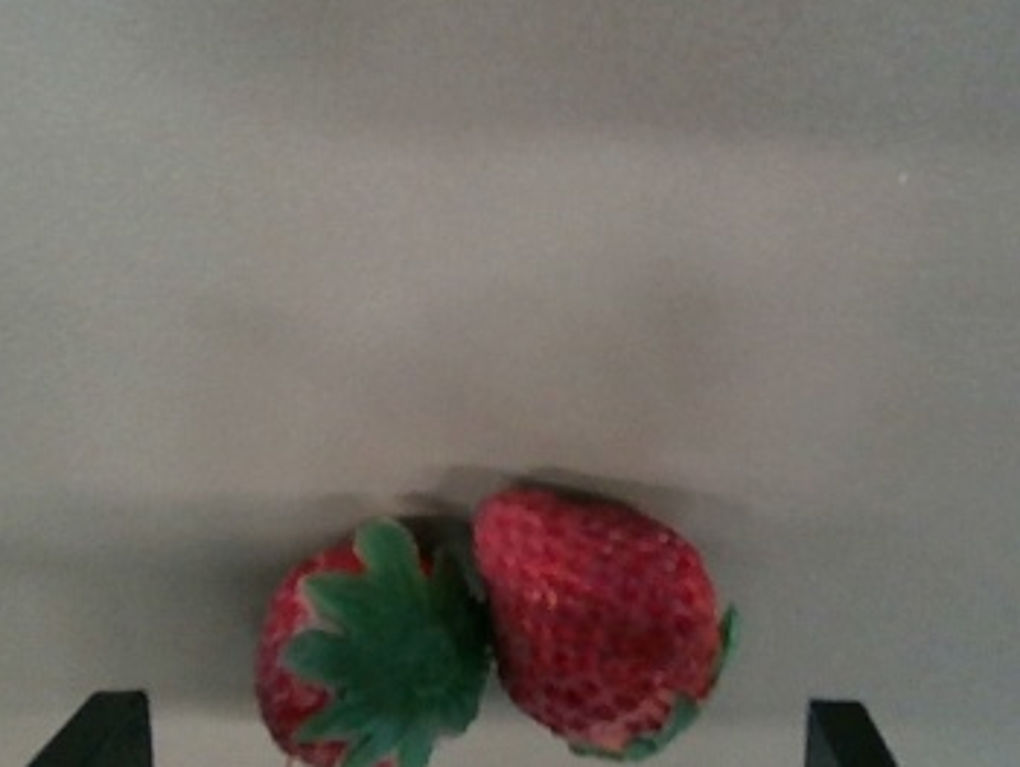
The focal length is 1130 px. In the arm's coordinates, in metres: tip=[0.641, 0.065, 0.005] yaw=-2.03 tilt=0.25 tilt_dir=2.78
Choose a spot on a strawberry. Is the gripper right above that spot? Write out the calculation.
Strawberry: pixel (371, 640)
Spot straight below the gripper: (491, 675)
Offset right in the picture ≈ -0.015 m
Offset up in the picture ≈ 0.022 m
Picture right, in the arm's axes = (cos(yaw), sin(yaw)) = (cos(-2.03), sin(-2.03)) = (-0.443, -0.896)
Picture up, in the arm's axes = (-sin(yaw), cos(yaw)) = (0.896, -0.443)
Move = offset right × picture right + offset up × picture up = -0.015 × (-0.443, -0.896) + 0.022 × (0.896, -0.443) = (0.026, 0.004) m
Target = tip + move = (0.641, 0.065) + (0.026, 0.004) = (0.667, 0.069) m
Length of the move = √(0.026² + 0.004²) = 0.026 m
Lined up (within 0.02 m)? 0.026 ≥ 0.02, so no
